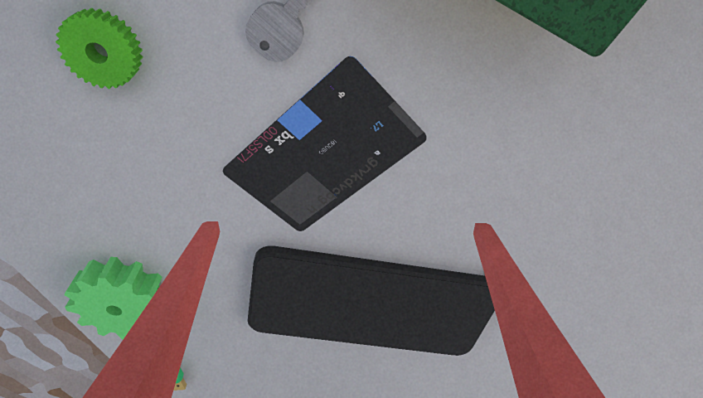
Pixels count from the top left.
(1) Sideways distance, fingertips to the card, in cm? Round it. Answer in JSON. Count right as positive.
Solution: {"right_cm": -1}
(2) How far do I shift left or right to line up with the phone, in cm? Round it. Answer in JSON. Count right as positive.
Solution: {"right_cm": 1}
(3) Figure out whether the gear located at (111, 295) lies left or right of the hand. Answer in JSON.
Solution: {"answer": "left"}
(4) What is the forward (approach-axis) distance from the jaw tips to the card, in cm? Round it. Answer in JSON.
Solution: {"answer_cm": 8}
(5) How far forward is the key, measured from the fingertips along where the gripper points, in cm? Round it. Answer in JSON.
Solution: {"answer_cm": 8}
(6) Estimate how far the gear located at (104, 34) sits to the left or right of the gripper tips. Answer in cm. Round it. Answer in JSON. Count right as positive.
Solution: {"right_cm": -9}
